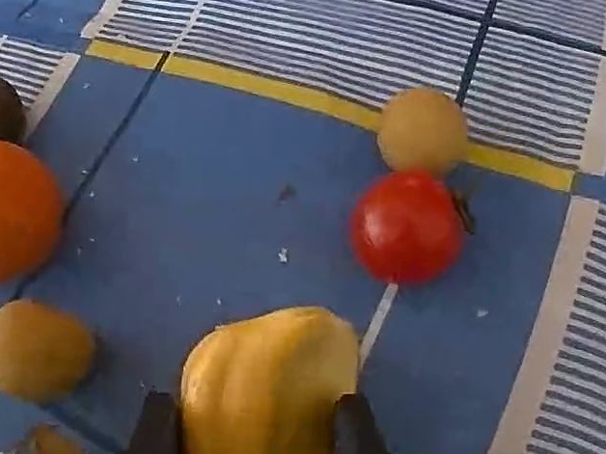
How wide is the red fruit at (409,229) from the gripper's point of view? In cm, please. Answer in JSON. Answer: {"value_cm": 2.6}
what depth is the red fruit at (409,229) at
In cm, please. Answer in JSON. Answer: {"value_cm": 12.7}
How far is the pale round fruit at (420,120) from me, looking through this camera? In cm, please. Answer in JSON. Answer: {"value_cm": 13.8}
